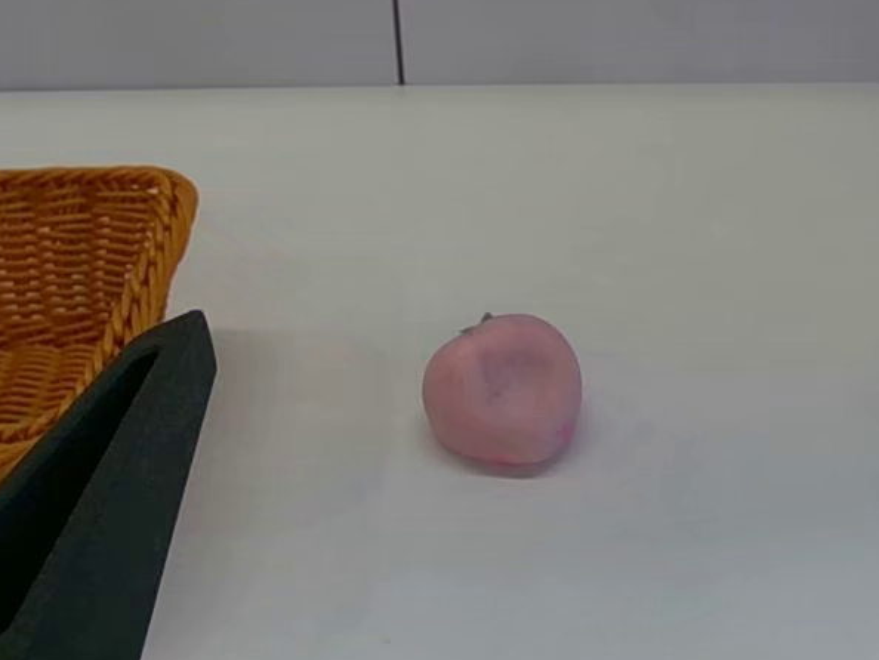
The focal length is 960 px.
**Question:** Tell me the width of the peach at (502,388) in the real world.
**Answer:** 0.060 m.

